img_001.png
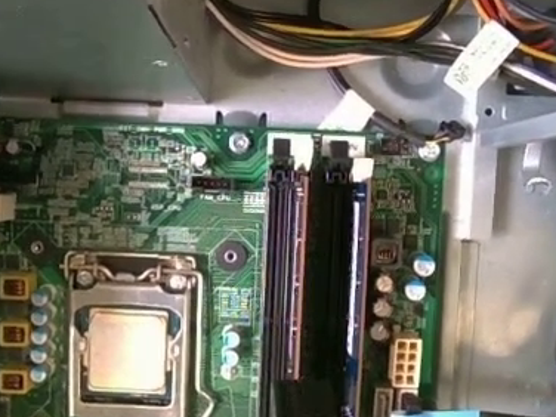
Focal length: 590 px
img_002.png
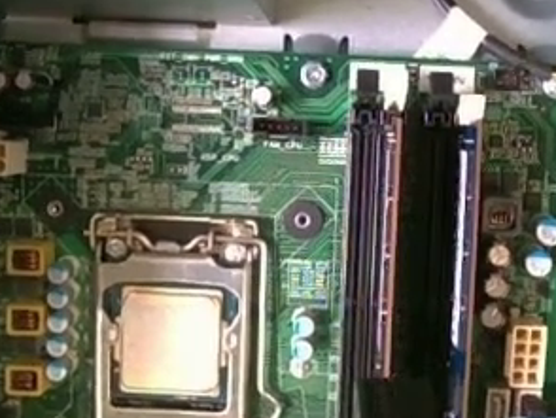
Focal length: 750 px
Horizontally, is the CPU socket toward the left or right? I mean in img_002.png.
left
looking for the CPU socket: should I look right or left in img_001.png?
left
